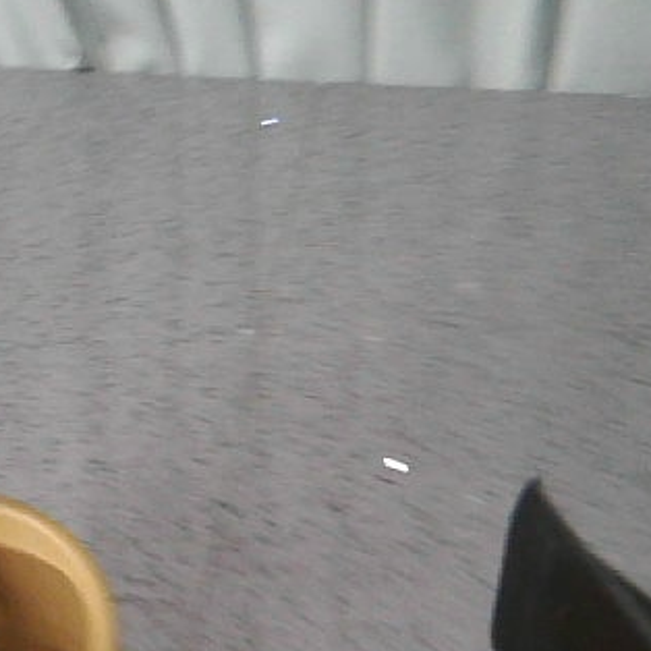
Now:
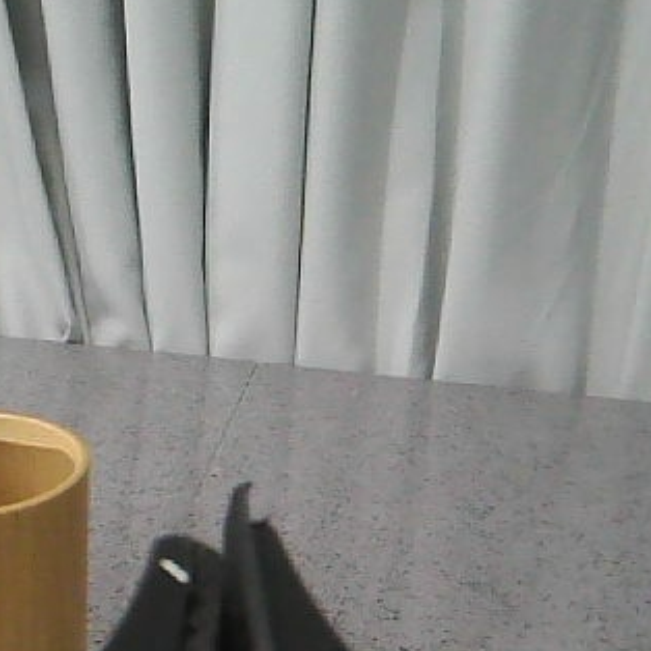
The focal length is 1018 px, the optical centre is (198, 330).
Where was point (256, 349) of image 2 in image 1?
[316, 63]
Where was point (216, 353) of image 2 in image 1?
[266, 72]
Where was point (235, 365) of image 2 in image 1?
[291, 87]
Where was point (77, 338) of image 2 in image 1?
[89, 65]
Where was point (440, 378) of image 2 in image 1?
[559, 87]
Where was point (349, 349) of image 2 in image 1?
[437, 60]
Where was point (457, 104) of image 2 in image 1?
out of view
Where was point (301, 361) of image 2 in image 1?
[375, 78]
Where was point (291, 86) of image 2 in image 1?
out of view
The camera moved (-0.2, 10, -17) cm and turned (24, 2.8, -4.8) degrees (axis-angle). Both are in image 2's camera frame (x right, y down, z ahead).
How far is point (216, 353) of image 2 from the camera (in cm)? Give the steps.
Same point in image 1: (266, 72)
Lens distortion: small
Without the rotation = (266, 72) rotated by (-24, -2.8, 4.8) degrees = (218, 510)
Parallax in y = 510 - 353 = 157 px
Pixels from centre = 510 - 330 = 180 px
Depth = (focal length × move down - pixels from centre × move ahead) / parallax = (1018 × 10 - 180 × (-17)) / 157 = (10180 - (-3060)) / 157 = 13240 / 157 = 84.3 cm
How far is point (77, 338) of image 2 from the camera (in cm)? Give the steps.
Same point in image 1: (89, 65)
Lens distortion: small
Without the rotation = (89, 65) rotated by (-24, -2.8, 4.8) degrees = (45, 488)
Parallax in y = 488 - 338 = 150 px
Pixels from centre = 488 - 330 = 158 px
Depth = (focal length × move down - pixels from centre × move ahead) / parallax = (1018 × 10 - 158 × (-17)) / 150 = (10180 - (-2686)) / 150 = 12866 / 150 = 85.8 cm
